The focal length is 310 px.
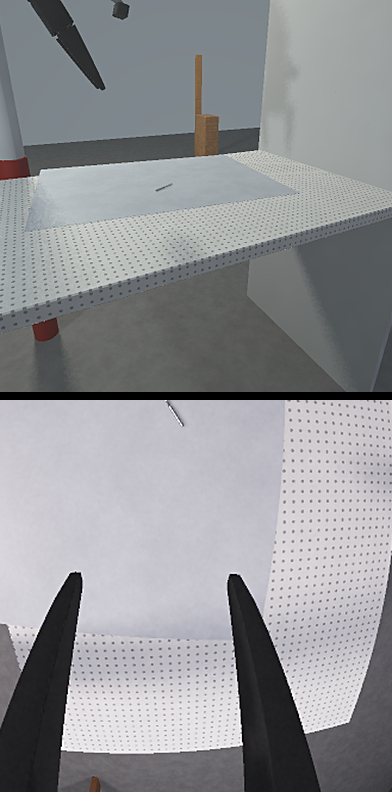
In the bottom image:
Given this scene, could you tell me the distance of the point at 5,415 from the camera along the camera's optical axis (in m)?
0.295

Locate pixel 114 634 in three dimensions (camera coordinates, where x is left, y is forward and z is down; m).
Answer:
(0.114, 0.430, 0.055)

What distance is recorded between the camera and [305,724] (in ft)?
1.827

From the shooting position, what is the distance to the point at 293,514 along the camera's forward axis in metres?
0.394

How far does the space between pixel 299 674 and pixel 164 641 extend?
0.774 feet

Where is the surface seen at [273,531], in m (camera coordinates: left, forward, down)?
(-0.103, 0.400, -0.082)

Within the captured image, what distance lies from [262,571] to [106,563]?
207 mm

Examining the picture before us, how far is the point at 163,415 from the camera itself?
0.327 m

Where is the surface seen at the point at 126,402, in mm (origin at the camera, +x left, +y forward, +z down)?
(77, 314, -229)

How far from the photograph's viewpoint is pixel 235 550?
40.3cm

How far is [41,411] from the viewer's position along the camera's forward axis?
30.2 centimetres

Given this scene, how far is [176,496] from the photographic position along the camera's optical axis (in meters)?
0.367

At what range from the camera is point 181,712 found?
50.2 cm

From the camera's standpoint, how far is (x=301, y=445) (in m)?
0.361
